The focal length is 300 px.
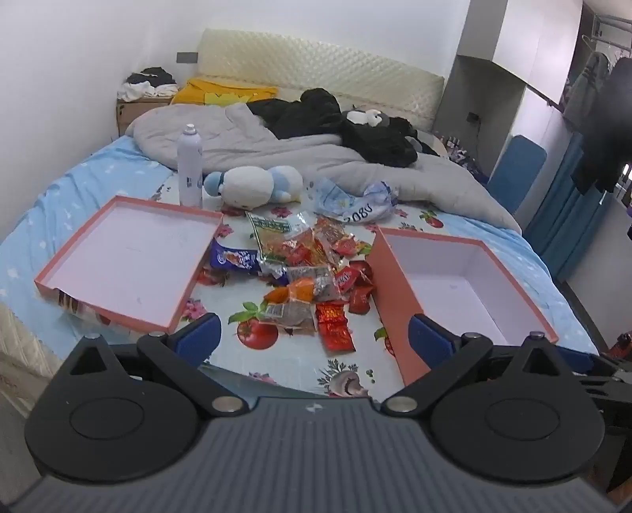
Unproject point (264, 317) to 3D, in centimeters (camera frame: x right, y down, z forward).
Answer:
(-8.9, 12.1, 50.2)

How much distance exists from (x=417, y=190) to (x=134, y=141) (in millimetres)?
1141

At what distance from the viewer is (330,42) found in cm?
177.2

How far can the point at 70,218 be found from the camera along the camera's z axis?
0.574 meters

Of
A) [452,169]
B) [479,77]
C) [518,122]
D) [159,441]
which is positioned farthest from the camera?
[479,77]

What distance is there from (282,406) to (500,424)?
0.048m

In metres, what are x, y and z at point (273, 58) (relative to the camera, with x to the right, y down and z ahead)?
(-0.297, -1.340, 1.764)

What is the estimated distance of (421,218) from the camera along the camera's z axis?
3.154 ft

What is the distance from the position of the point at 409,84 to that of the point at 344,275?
1.933m

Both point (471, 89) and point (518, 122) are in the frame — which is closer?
point (518, 122)

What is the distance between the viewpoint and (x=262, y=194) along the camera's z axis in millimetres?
731

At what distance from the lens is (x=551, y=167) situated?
73.14 inches

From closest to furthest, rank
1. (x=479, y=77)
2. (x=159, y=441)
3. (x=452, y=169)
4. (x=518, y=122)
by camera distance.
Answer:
(x=159, y=441)
(x=452, y=169)
(x=518, y=122)
(x=479, y=77)

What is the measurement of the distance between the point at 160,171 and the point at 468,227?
1093 millimetres

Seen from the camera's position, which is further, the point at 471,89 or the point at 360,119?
the point at 471,89

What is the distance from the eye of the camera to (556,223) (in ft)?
6.253

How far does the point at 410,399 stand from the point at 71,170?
1164 millimetres

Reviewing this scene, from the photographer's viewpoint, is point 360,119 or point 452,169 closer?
point 452,169

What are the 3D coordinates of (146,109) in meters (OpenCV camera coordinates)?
(-1.124, -0.928, 1.571)

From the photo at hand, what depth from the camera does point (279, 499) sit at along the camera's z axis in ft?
0.112

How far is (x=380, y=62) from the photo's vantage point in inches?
71.40

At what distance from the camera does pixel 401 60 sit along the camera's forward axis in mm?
1847

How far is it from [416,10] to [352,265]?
217.2cm
